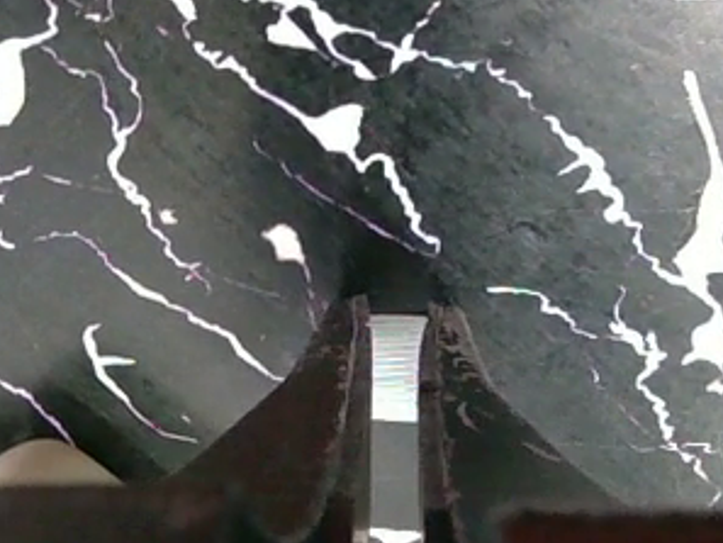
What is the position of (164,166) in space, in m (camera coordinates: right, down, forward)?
(-0.030, -0.016, 0.144)

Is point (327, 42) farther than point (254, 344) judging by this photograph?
No

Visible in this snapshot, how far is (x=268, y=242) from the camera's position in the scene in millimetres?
149

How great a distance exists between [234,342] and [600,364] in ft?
0.196

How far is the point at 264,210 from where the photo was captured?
0.479 feet

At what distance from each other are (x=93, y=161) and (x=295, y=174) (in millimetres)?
31

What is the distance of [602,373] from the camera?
156mm

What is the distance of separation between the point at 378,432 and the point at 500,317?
2.9 centimetres

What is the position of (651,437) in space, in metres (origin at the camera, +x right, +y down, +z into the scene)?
(0.049, 0.028, 0.161)

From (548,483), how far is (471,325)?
7.2 cm

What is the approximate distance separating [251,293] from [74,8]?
51mm

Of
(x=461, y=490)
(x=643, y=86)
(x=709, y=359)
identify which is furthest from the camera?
(x=709, y=359)

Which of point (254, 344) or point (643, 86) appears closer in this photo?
point (643, 86)

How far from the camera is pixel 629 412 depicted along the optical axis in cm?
15.9

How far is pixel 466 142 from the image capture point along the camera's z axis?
0.453 feet

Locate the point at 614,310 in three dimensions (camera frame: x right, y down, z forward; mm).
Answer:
(40, 6, 150)

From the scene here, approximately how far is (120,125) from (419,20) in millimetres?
47

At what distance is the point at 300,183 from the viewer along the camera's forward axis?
5.64 inches

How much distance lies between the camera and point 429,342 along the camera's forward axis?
0.141 metres

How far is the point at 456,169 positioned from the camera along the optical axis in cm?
14.0

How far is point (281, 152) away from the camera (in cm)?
14.1

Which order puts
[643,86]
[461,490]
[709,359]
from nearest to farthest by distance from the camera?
[461,490] < [643,86] < [709,359]

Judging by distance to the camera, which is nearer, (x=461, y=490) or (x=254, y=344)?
(x=461, y=490)
